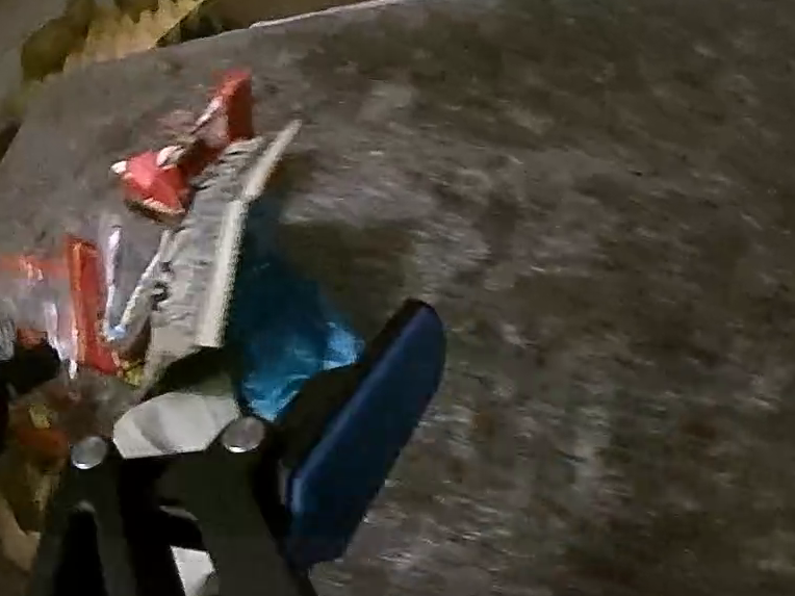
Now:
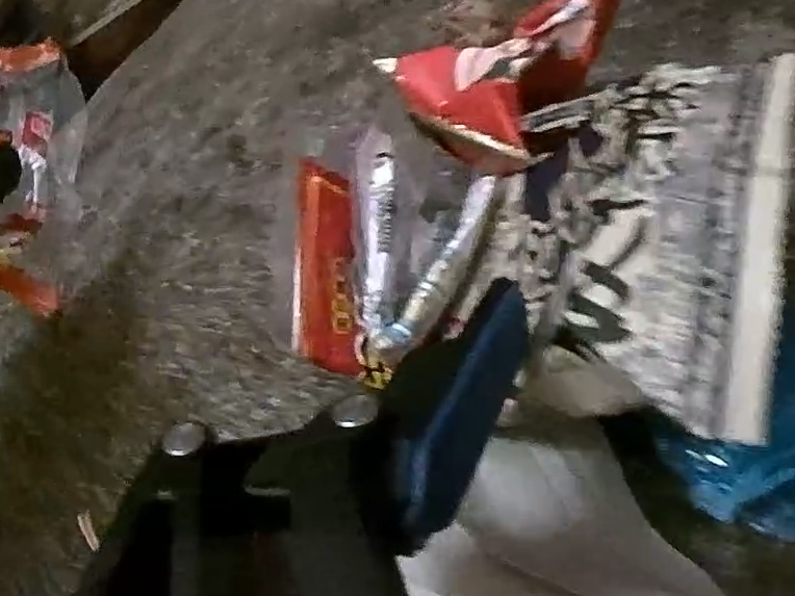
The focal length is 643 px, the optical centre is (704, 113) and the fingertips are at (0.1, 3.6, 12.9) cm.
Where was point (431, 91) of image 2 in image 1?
[145, 180]
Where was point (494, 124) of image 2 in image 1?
[166, 196]
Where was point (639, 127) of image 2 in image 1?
[202, 183]
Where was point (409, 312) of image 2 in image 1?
[124, 319]
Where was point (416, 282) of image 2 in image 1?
[129, 300]
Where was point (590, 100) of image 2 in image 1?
[204, 170]
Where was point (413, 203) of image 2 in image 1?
[130, 254]
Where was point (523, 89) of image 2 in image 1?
[184, 170]
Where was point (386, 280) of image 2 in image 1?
[114, 302]
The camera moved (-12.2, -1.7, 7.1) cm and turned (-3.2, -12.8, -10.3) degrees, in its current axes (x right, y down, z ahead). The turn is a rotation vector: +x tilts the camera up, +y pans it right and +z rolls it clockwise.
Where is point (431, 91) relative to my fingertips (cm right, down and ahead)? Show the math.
In image 1: (145, 180)
Lens distortion: too large to triangulate
Depth by eye ≈ 18.3 cm
Right of the camera ≈ -8.3 cm
Down from the camera ≈ -0.7 cm
From the fingertips = (right, down, depth) - fingertips = (-8.3, -0.7, 18.3) - (0.1, 3.6, 12.9) = (-8.4, -4.3, 5.4) cm
Would closing now pinch that exact spot? no
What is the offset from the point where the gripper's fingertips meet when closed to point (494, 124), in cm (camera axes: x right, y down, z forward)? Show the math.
In image 1: (166, 196)
Lens distortion: too large to triangulate
Depth by eye ≈ 17.3 cm
Right of the camera ≈ -5.9 cm
Down from the camera ≈ 0.3 cm
From the fingertips = (right, down, depth) - fingertips = (-5.9, 0.3, 17.3) - (0.1, 3.6, 12.9) = (-6.0, -3.3, 4.4) cm
Would closing now pinch that exact spot? no
